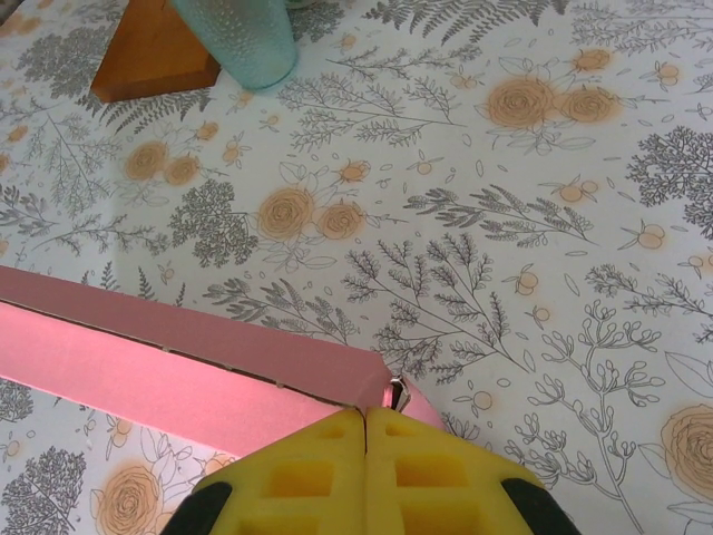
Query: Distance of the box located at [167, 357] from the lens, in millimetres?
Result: 110 mm
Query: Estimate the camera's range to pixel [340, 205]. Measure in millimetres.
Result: 289 mm
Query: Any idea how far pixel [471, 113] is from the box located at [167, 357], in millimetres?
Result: 256 mm
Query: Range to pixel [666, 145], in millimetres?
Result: 249 mm
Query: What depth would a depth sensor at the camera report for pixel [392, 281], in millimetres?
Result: 257 mm
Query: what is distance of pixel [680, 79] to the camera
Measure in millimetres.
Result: 265 mm
